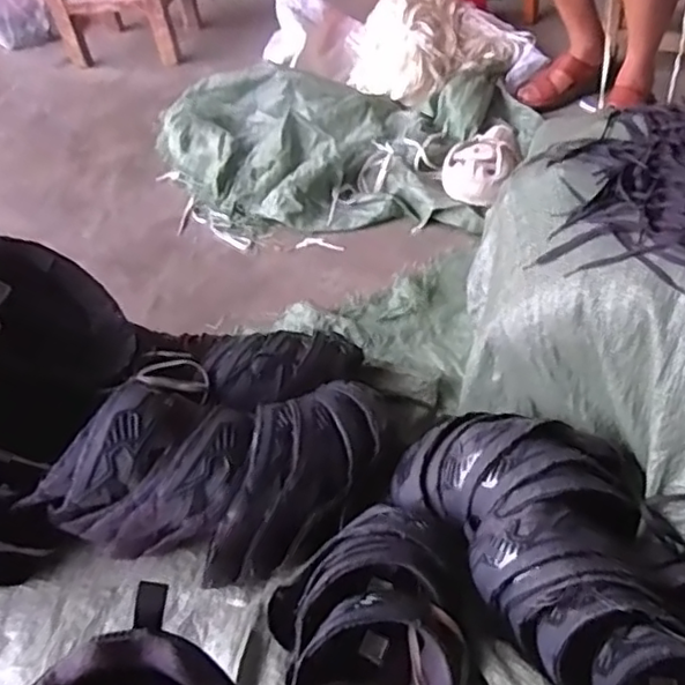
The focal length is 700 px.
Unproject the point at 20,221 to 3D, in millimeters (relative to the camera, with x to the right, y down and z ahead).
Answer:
(-663, -252, 1587)

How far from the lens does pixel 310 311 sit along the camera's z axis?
3.952ft

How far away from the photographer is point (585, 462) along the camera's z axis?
0.767 m

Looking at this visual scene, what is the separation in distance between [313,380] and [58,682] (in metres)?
0.628

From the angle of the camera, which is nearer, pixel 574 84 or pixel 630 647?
pixel 630 647

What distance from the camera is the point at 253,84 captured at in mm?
1780

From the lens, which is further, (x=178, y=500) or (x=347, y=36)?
(x=347, y=36)

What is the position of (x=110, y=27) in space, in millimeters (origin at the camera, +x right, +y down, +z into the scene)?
(-695, -969, 2309)

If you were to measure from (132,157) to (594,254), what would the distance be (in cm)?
131.7

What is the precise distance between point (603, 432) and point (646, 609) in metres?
0.266

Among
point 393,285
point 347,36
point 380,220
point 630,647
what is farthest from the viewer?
point 347,36

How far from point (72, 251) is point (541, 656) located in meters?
1.183

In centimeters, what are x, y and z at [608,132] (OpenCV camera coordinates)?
(37.0, -28.9, 93.8)

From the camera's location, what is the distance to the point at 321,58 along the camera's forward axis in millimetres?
1947

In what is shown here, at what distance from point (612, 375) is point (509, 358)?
144 millimetres

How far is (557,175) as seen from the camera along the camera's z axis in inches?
35.99

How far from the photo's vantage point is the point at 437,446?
33.53 inches

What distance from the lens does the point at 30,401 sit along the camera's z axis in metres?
0.910

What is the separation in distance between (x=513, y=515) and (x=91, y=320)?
590mm

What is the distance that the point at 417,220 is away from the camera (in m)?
1.411

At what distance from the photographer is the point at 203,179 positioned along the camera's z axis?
1602 mm

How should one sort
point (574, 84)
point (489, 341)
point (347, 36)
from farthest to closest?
point (347, 36) > point (574, 84) > point (489, 341)

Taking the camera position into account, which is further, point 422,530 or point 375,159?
point 375,159
